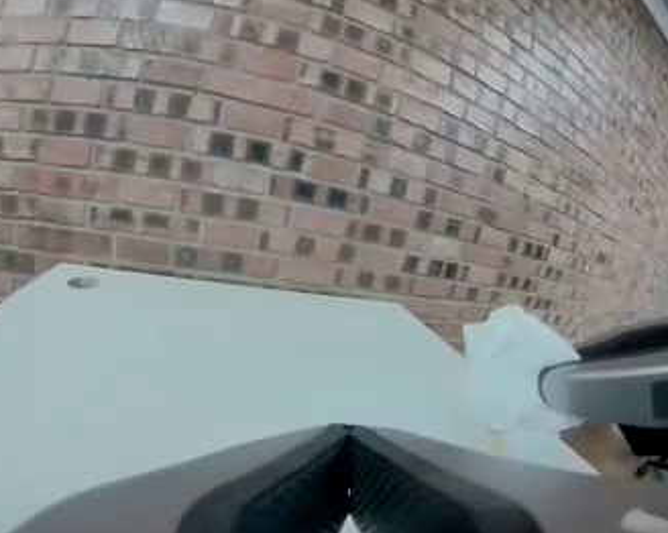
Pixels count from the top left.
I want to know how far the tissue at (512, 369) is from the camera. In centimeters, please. 15.1 cm.
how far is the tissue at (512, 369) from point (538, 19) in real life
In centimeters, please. 111.7 cm.
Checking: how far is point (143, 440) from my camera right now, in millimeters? 229 mm.
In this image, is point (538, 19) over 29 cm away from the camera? Yes.
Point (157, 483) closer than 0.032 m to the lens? No.
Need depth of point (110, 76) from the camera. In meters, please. 0.468 m.
